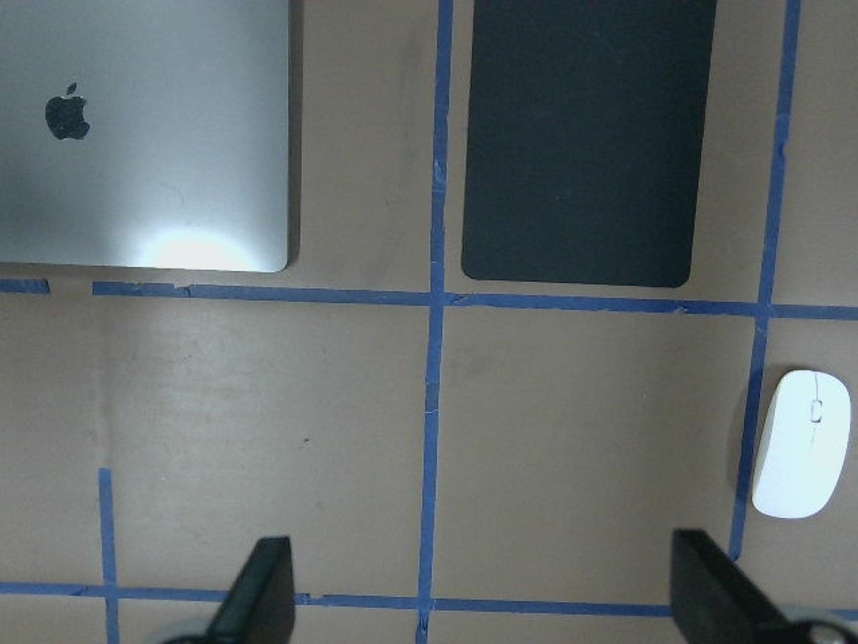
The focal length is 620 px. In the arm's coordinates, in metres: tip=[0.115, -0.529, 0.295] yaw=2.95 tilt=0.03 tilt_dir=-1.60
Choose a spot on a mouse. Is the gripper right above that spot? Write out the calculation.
Mouse: at (809, 419)
Going straight down, the gripper lands at: (451, 367)
Offset right in the image ~ 0.256 m
Offset up in the image ~ -0.041 m
Image right, in the arm's axes = (cos(yaw), sin(yaw)) = (cos(2.95), sin(2.95)) = (-0.982, 0.190)
Image up, in the arm's axes = (-sin(yaw), cos(yaw)) = (-0.190, -0.982)
Move = offset right * image right + offset up * image up = 0.256 * (-0.982, 0.190) + (-0.041) * (-0.190, -0.982) = (-0.244, 0.089) m
New position = tip + move = (0.115, -0.529) + (-0.244, 0.089) = (-0.129, -0.440) m
Length of the move = sqrt((-0.244)**2 + 0.089**2) = 0.260 m
Lined up (within 0.02 m)? 0.260 >= 0.02, so no
